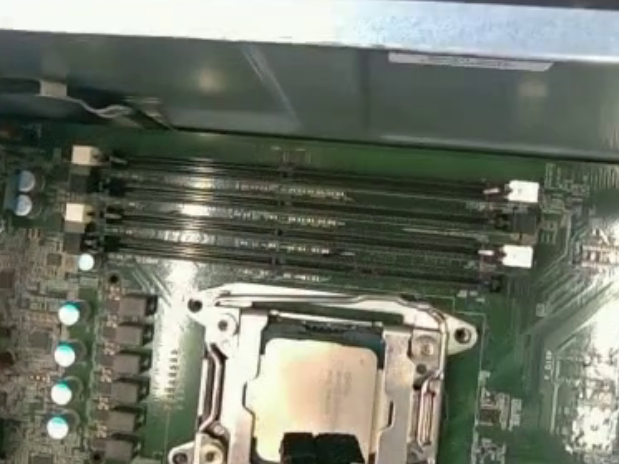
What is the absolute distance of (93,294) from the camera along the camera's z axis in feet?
0.800

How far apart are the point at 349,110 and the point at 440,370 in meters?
0.097

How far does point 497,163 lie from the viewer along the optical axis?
9.00 inches

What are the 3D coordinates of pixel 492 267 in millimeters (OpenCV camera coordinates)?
(62, 12, 227)

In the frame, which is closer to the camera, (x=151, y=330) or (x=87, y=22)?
(x=87, y=22)

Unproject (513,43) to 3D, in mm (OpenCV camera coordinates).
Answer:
(26, -24, 83)

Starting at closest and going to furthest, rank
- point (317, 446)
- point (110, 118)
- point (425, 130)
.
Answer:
point (317, 446) < point (425, 130) < point (110, 118)

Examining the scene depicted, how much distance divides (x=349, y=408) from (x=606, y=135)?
119 millimetres

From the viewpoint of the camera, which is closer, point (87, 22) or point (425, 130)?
point (87, 22)

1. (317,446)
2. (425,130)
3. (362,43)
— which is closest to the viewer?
(362,43)

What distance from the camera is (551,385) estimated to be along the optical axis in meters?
0.229

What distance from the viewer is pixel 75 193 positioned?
0.228 meters

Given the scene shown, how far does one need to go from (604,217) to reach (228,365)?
0.139 metres

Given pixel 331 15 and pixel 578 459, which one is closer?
pixel 331 15

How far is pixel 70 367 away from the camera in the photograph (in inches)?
9.59

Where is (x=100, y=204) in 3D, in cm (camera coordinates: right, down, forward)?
(-7.5, -1.0, 23.2)

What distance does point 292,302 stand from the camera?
0.235m

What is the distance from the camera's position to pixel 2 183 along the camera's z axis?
0.247 meters

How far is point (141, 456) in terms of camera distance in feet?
0.793

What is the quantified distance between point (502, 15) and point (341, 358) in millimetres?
161

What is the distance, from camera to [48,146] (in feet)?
0.808

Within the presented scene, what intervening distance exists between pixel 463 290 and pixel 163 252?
0.355ft
